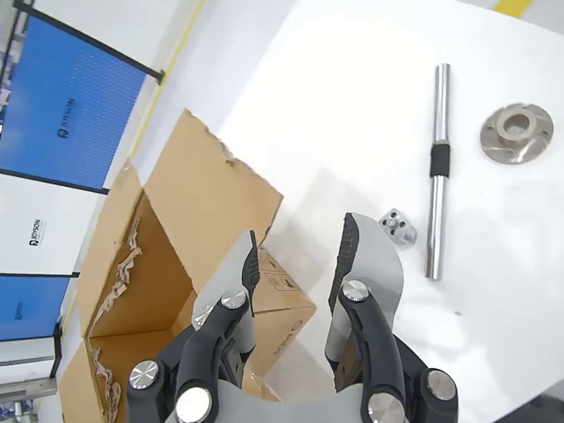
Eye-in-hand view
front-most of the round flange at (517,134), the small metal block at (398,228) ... The round flange.
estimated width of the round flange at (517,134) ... 0.058 m.
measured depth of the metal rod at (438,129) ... 0.261 m.
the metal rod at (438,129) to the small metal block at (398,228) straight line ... 0.111 m.
